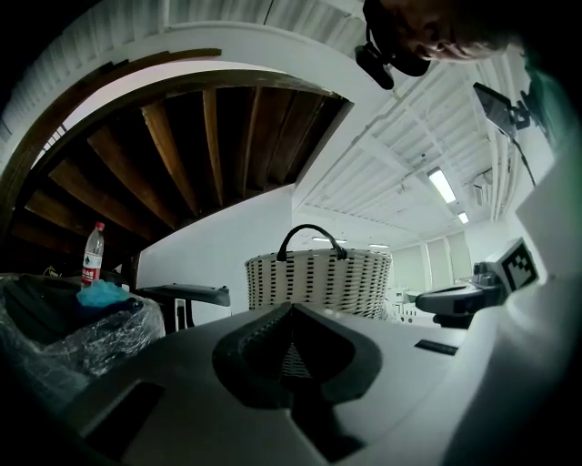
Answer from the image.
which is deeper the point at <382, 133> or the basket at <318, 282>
point at <382, 133>

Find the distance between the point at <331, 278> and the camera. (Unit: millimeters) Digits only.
254

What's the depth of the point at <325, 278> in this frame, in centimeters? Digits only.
25.3

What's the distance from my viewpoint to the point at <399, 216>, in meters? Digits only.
2.847

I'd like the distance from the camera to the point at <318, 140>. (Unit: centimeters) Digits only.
128.0

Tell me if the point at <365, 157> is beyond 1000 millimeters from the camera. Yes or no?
yes

